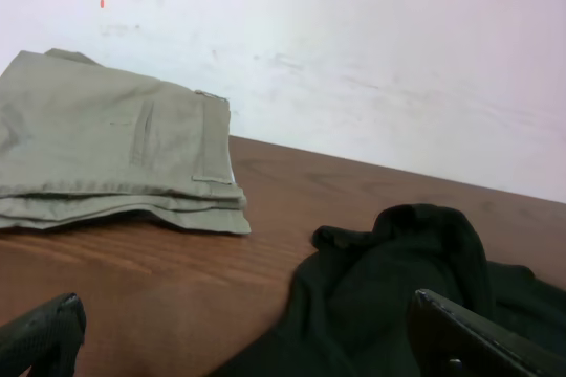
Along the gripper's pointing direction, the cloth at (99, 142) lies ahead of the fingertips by 27cm.
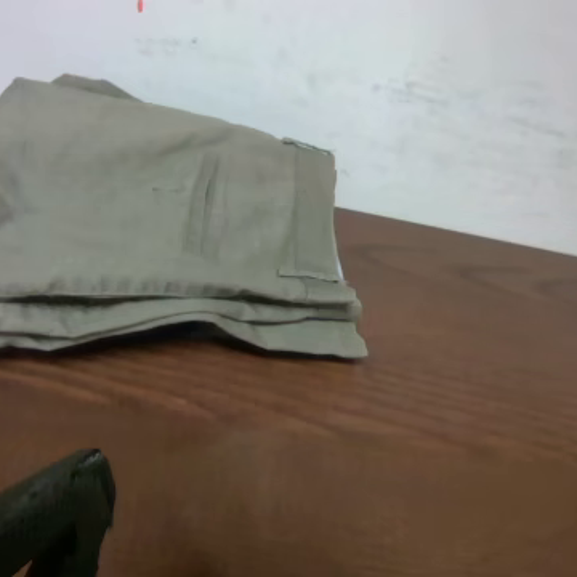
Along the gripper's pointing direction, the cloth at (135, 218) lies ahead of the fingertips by 27cm.
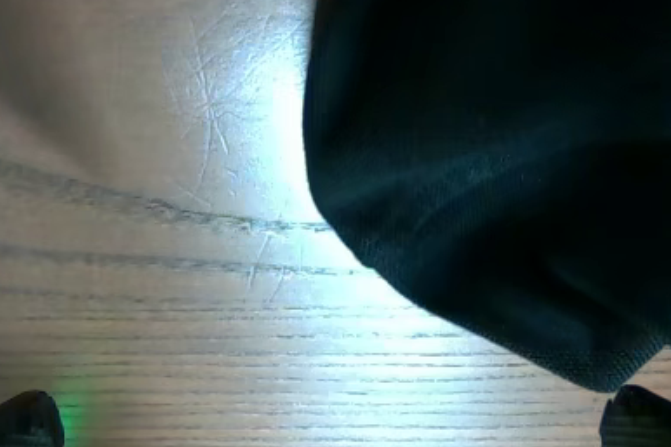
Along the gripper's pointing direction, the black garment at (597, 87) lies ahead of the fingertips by 3cm.
